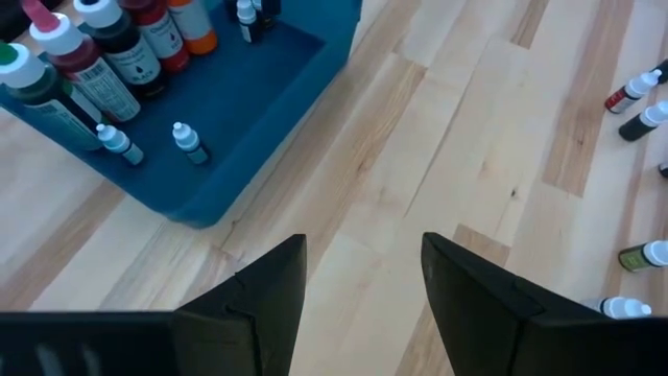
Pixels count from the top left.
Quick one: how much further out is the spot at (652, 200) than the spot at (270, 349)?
230 millimeters
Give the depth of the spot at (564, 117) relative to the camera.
333 millimeters
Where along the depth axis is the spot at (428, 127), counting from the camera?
324 millimeters
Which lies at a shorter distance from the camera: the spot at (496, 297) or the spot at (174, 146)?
The spot at (496, 297)
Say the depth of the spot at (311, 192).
296 millimeters
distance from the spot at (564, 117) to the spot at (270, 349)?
372 millimeters
